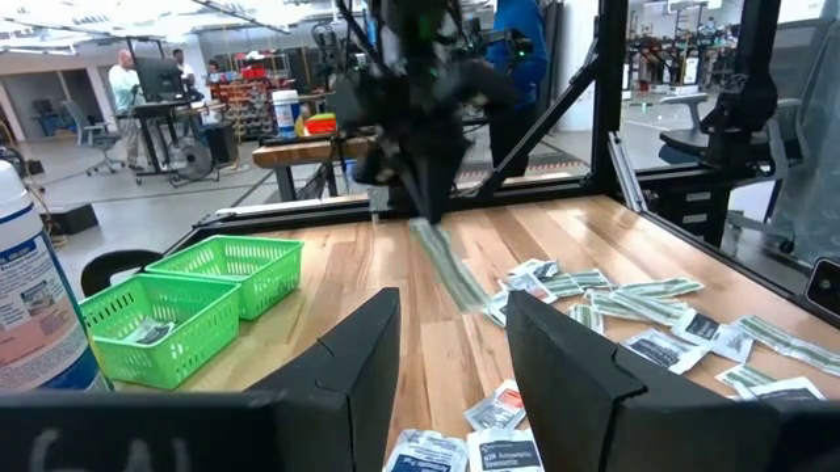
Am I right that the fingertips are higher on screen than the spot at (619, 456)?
Yes.
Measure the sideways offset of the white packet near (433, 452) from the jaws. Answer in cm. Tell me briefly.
That's 0.3 centimetres left.
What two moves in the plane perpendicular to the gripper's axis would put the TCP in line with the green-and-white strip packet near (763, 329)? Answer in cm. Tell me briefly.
Move the gripper 29.1 centimetres right and 14.7 centimetres down.
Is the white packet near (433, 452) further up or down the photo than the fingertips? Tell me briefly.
The white packet near (433, 452) is further down in the photo.
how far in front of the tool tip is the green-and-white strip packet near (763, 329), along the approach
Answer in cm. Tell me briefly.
Estimated 22.9 centimetres.
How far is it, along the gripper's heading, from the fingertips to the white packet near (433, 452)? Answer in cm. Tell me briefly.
12.7 centimetres along the approach axis.
